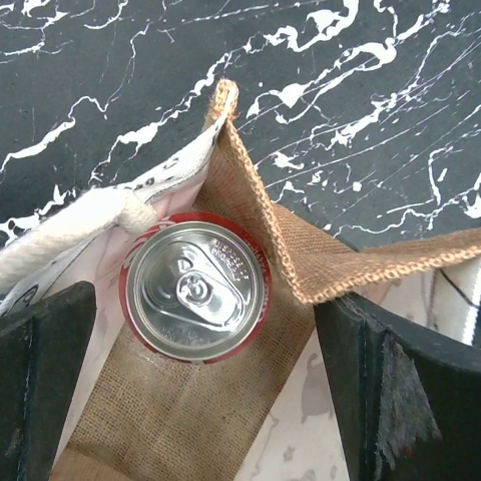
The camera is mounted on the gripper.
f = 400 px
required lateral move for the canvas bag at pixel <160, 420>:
left
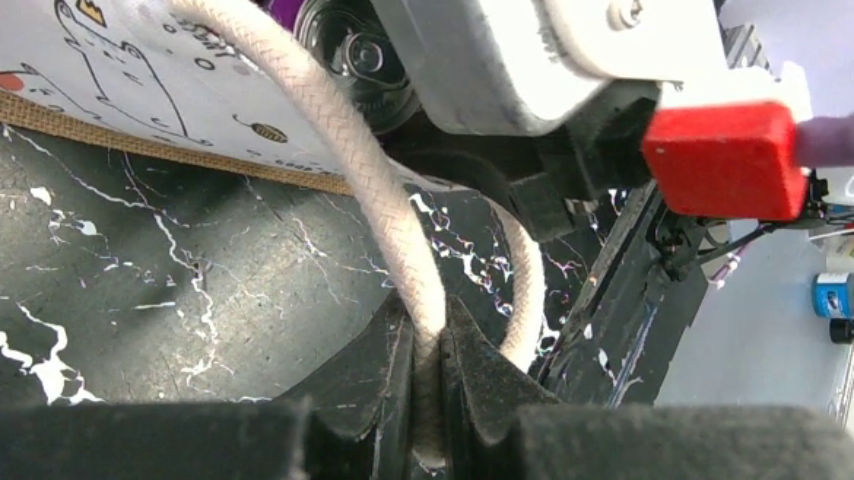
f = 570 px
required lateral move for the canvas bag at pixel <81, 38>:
left
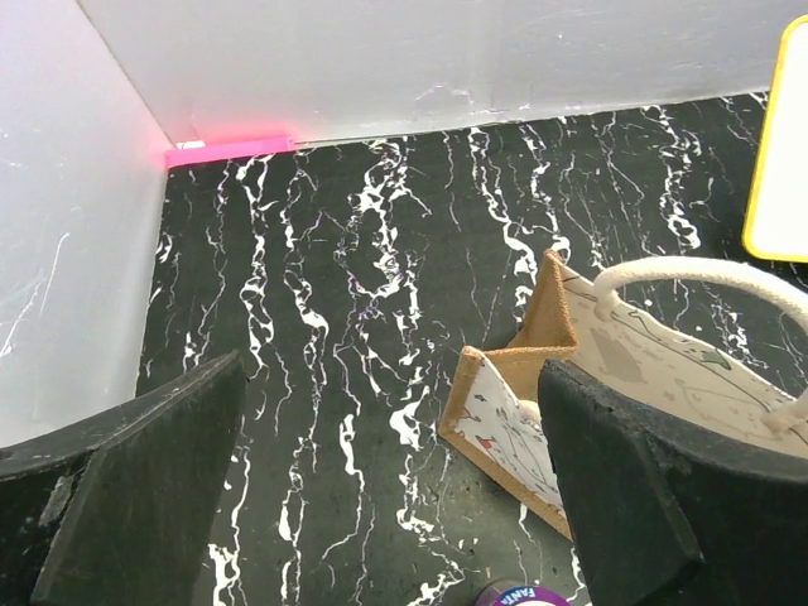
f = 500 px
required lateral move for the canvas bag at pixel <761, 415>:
right
